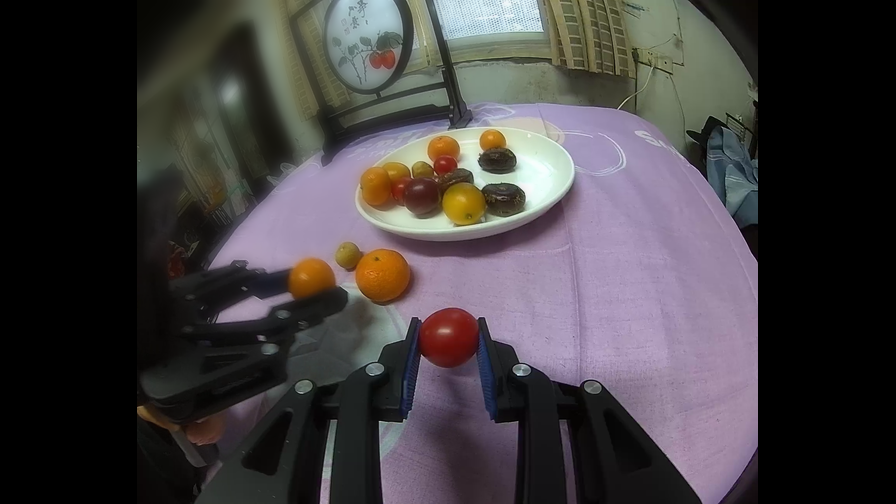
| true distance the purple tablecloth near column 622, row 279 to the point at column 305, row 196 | 49 cm |
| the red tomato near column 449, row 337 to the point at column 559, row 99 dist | 112 cm |
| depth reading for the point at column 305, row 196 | 39 cm |
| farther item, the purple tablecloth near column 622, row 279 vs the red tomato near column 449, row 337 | The purple tablecloth |
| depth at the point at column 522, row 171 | 27 cm |
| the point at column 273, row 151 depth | 114 cm |
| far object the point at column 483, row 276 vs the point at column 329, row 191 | The point at column 329, row 191 |
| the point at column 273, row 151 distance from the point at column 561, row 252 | 176 cm |
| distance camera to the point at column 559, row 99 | 78 cm |
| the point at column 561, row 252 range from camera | 18 cm |
